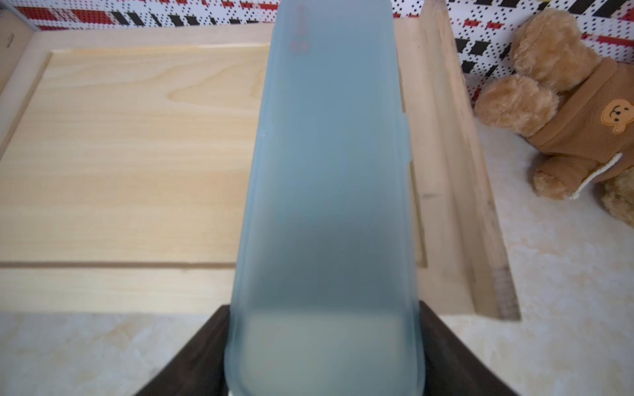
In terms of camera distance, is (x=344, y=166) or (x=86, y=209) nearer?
(x=344, y=166)

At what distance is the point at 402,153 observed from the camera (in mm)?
113

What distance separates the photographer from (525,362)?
0.277 m

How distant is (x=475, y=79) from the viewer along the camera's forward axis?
1.297 feet

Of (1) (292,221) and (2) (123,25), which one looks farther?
(2) (123,25)

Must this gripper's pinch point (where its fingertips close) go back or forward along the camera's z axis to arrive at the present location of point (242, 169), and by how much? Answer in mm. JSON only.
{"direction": "forward", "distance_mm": 42}

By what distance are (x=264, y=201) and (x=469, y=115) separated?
11.2cm

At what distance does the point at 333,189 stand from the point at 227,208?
0.065 metres

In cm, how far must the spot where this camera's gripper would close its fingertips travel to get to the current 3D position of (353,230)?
3.9

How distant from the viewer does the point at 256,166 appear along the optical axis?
108 mm

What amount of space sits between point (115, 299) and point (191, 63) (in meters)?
0.152

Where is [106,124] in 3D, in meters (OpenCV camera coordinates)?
(-0.146, -0.045, 0.152)

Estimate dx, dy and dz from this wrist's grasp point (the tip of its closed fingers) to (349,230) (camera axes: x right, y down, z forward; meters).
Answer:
(0.013, -0.036, 0.003)

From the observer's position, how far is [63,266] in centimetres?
12.0

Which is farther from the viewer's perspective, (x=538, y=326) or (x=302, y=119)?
(x=538, y=326)

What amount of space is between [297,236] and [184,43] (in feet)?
0.567

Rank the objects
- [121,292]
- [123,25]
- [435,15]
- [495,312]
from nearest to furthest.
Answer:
[495,312] < [121,292] < [435,15] < [123,25]

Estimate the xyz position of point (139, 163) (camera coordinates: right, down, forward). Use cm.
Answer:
(-11.4, -1.9, 14.1)

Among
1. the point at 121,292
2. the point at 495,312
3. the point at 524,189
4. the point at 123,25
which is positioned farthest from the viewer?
the point at 123,25

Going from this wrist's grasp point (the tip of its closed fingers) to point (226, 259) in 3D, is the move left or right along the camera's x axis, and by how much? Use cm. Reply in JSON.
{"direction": "left", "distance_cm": 5.0}

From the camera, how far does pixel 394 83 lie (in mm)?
128

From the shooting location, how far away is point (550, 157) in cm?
35.3

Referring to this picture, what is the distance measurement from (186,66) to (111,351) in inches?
14.12

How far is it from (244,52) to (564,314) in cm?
47.0

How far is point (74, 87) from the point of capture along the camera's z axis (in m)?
0.163

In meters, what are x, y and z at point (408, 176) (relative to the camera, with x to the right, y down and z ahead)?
(0.046, -0.009, 0.115)

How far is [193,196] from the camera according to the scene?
13.2 cm
